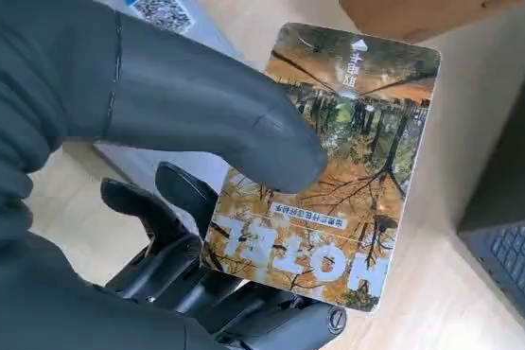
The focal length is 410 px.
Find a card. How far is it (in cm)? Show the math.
Location: (307, 241)
Edges: (287, 289), (357, 34)
Size in pixels = √((357 − 287)² + (289 − 34)²) = 264 px
Actual size ≈ 8.1 cm
Distance from the camera = focal length × actual size ÷ size in pixels = 410 × 8.1 ÷ 264 = 12.6 cm
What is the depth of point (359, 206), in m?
0.12
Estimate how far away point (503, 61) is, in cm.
41.0
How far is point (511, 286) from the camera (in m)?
0.43
